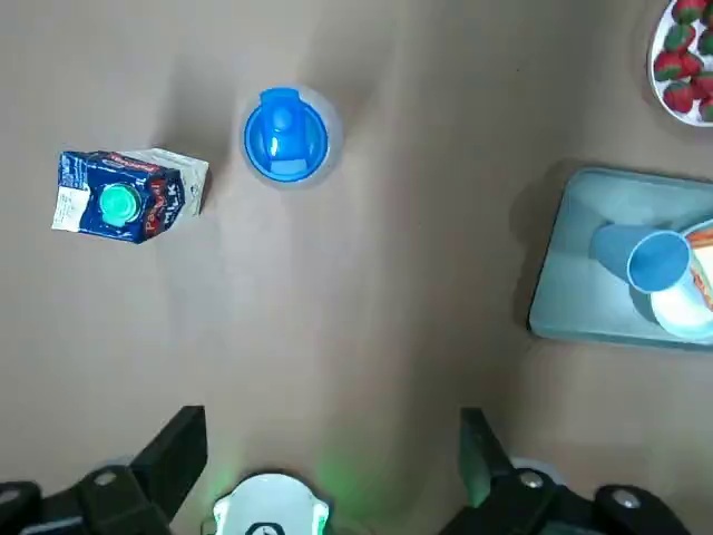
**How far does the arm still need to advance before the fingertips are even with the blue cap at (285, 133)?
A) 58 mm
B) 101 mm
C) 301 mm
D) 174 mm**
D

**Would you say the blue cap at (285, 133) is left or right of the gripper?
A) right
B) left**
B

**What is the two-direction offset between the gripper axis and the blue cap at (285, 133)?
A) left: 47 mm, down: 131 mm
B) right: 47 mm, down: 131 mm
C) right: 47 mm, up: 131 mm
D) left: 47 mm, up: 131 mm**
D

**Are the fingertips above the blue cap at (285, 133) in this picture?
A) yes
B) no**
B

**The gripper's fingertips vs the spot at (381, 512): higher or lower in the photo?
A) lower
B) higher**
B

